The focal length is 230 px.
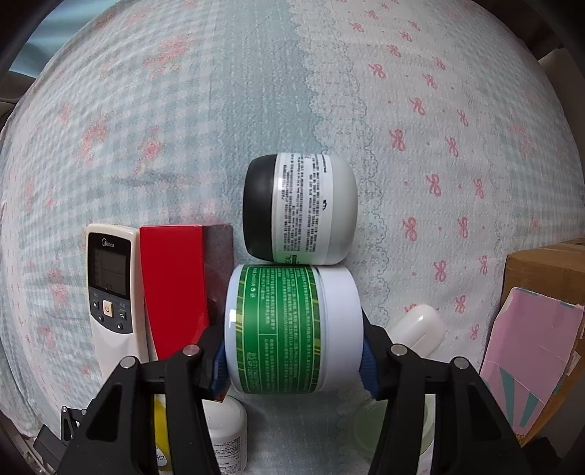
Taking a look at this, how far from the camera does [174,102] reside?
0.400 feet

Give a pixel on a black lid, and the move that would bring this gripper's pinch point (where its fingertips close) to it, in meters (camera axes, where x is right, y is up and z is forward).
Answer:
(259, 208), offset (-0.014, 0.051, -0.042)

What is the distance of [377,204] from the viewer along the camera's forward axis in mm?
129

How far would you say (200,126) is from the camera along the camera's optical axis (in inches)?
4.89

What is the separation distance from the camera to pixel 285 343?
7.8cm

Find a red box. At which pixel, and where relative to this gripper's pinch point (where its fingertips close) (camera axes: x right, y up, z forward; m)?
(176,285), offset (-0.057, 0.018, -0.032)

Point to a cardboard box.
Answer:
(548, 270)

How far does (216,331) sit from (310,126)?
0.123 metres

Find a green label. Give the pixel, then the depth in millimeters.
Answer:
(289,329), 80 millimeters

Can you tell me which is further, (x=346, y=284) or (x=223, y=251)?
(x=223, y=251)

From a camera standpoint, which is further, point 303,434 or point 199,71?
point 303,434

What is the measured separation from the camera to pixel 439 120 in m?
0.121

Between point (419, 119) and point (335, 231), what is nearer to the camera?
point (335, 231)

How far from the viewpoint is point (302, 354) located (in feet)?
0.256

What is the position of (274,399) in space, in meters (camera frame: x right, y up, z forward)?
(-0.014, -0.117, 0.144)

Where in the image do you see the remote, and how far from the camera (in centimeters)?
(110, 292), 12.4 centimeters

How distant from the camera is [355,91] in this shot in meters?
0.122

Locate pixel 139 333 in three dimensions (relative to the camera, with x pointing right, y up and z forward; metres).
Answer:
(-0.112, -0.064, 0.130)

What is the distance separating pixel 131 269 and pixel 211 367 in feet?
0.323

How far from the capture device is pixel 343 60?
11.8 cm

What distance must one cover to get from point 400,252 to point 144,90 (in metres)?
0.229

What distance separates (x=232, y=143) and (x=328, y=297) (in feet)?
0.345
